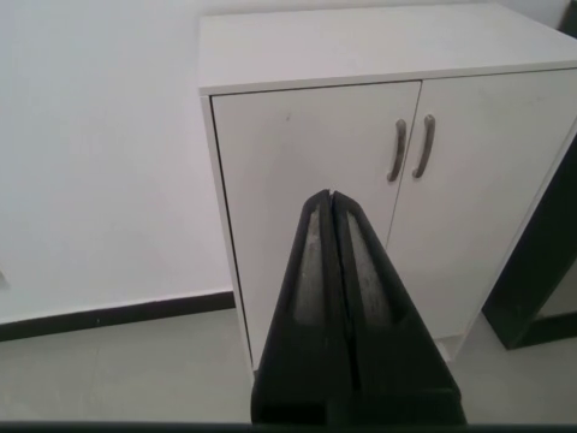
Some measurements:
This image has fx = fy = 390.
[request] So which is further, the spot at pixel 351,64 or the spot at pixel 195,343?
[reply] The spot at pixel 195,343
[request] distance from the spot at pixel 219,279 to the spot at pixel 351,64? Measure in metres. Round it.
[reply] 0.73 m
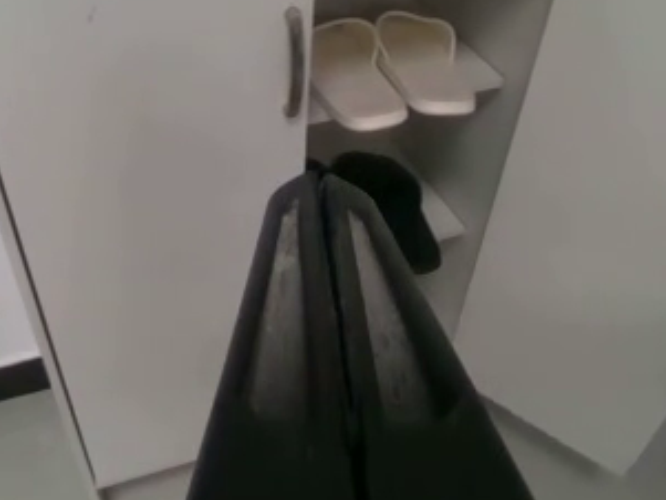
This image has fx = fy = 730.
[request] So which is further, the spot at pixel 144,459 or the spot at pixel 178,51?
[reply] The spot at pixel 144,459
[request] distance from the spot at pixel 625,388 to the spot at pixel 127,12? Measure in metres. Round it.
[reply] 0.69 m
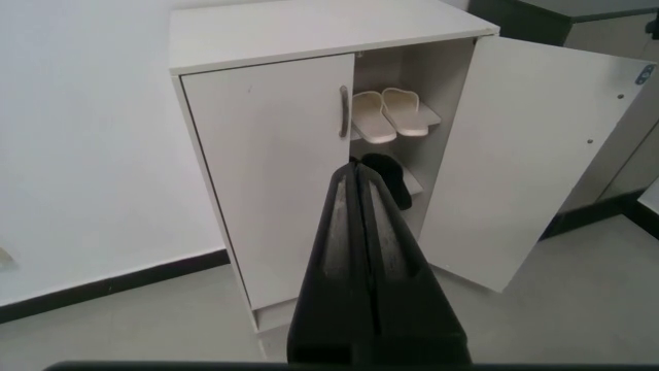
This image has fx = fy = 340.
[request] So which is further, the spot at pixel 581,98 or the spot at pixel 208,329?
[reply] The spot at pixel 208,329
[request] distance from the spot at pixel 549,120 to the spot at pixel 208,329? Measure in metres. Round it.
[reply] 0.96 m
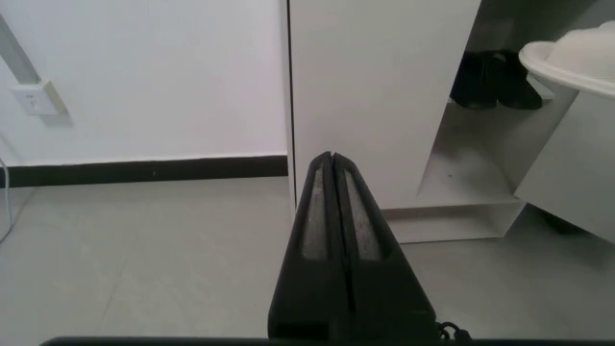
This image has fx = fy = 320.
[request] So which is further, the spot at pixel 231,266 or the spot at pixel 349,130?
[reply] The spot at pixel 231,266
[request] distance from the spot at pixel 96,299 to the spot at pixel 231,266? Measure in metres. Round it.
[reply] 0.28 m
